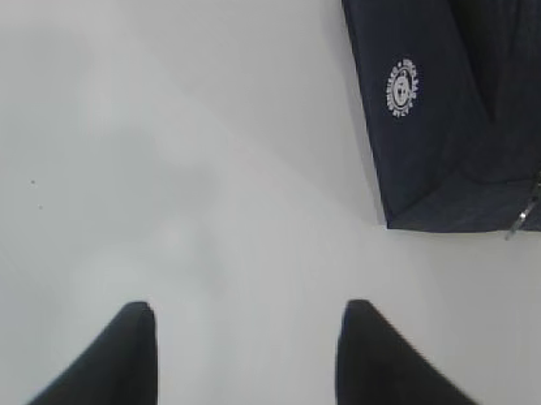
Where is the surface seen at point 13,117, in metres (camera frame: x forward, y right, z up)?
(0.440, -0.180, 0.059)

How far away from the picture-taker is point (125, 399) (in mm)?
92

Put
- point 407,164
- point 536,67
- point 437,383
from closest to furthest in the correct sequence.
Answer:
point 437,383, point 536,67, point 407,164

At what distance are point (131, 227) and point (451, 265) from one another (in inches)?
8.18

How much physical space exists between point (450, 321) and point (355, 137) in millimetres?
140

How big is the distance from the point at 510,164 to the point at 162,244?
21.0 centimetres

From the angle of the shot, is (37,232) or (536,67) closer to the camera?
(536,67)

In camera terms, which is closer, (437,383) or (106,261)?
(437,383)

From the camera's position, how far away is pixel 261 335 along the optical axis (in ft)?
1.28

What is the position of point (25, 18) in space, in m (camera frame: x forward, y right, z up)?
(0.480, -0.188, 0.141)

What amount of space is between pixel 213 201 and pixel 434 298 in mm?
154

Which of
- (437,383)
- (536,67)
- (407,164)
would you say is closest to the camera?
(437,383)

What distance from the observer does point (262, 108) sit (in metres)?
0.46

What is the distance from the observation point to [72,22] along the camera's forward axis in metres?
0.48

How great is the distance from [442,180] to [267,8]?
8.76 inches

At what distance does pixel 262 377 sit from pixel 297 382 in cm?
2.1

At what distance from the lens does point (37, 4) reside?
487 mm

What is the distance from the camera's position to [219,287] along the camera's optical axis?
400 mm

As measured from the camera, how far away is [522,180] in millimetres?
352

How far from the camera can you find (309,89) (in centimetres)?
47.4

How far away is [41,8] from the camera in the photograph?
48.6 centimetres

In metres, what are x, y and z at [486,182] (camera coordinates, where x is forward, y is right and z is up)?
(0.349, 0.115, 0.011)

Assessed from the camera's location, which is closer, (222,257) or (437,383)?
(437,383)
